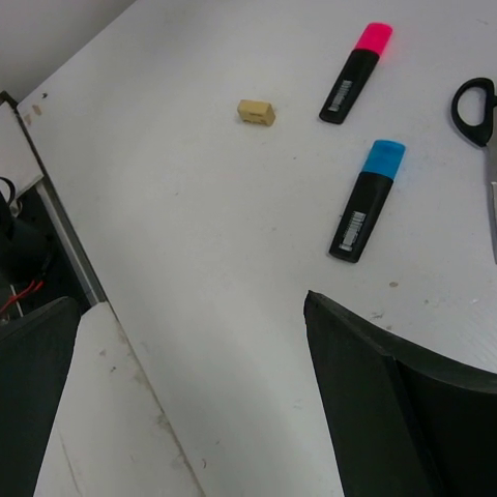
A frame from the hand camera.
**To approach the scissors at column 487, row 135 from the side away from the small beige eraser at column 259, row 113, do I come in from the left or right, in the camera view?**
right

**To keep the scissors at column 487, row 135 from colliding with the pink highlighter at column 367, row 52, which sideways direction in the image should it not be moved, right or left?**
left

**If you push the small beige eraser at column 259, row 113 sideways from its left side, as seen from the camera, does it move away from the gripper or toward the gripper?**
away from the gripper

**Would telling the robot to swing its gripper leftward in the camera frame send it away from it or toward it, with respect to the pink highlighter at column 367, row 52?**
away from it

